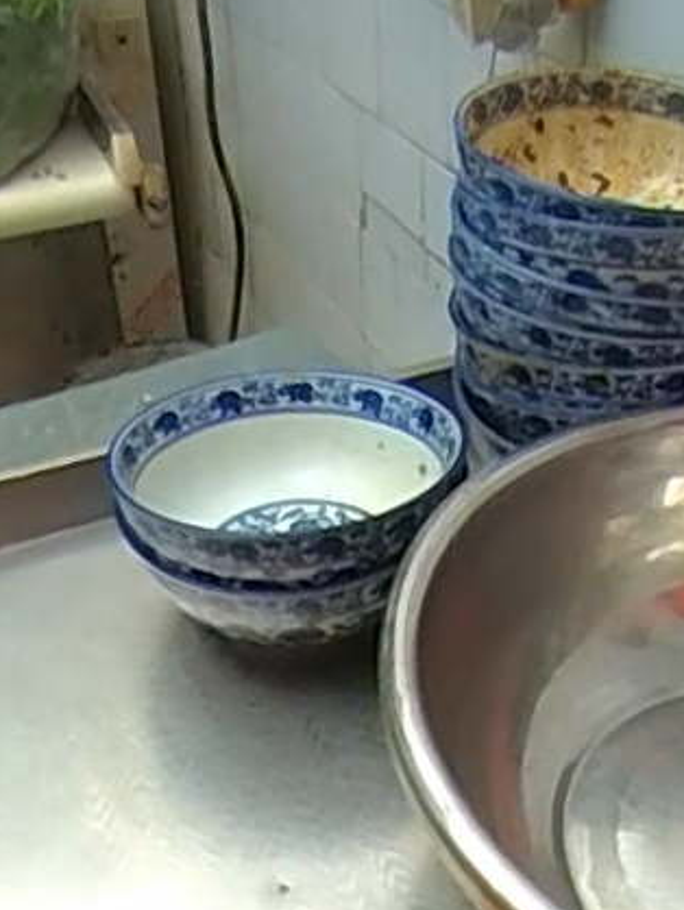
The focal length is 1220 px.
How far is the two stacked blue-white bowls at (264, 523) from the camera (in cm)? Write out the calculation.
Edges: (106, 460), (468, 460)
Physical size ≈ 20.8 cm
Size in the image = 468 - 106 = 362 px
Distance = focal length · physical size / size in the image = 1220 · 20.8 / 362 = 70.1 cm
